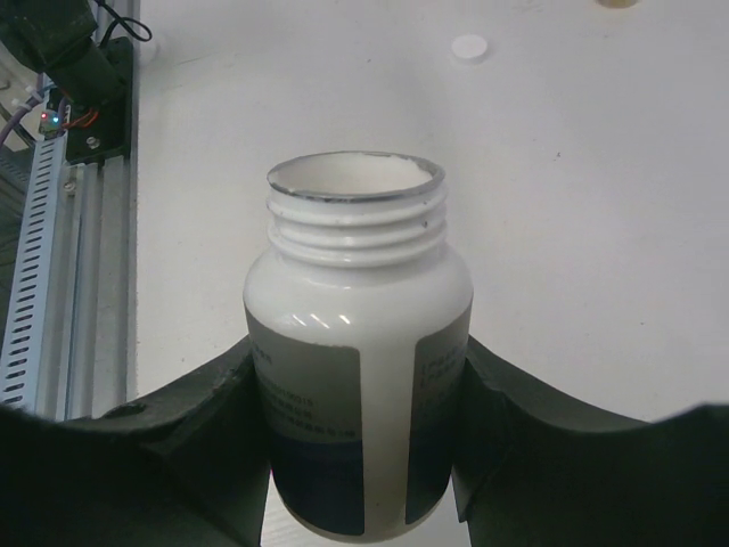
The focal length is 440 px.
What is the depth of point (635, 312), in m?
0.34
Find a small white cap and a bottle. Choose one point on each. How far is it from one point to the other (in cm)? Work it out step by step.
Small white cap: at (468, 47), depth ≈ 49.1 cm
Bottle: at (359, 342), depth ≈ 8.1 cm
Gap across the image ≈ 29.2 cm
Depth gap = 49.1 − 8.1 = 41.0 cm
Distance = √(gap across the image² + depth gap²) = √(29.2² + 41.0²) = 50.3 cm
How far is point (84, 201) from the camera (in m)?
0.46
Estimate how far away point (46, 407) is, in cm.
36.4
